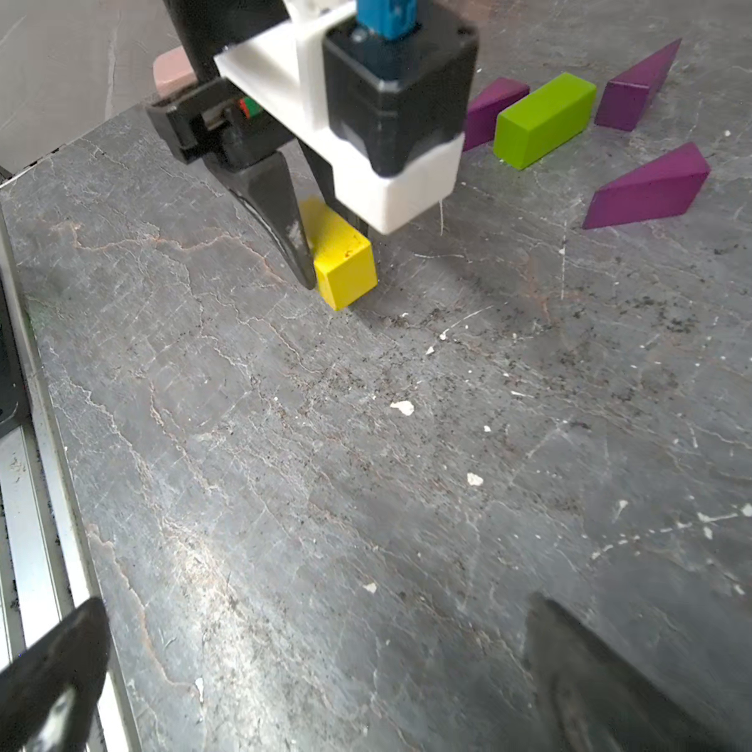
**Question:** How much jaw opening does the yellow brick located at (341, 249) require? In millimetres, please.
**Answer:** 31

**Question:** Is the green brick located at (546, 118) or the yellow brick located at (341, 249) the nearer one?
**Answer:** yellow brick

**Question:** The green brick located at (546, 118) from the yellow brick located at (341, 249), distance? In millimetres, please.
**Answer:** 185

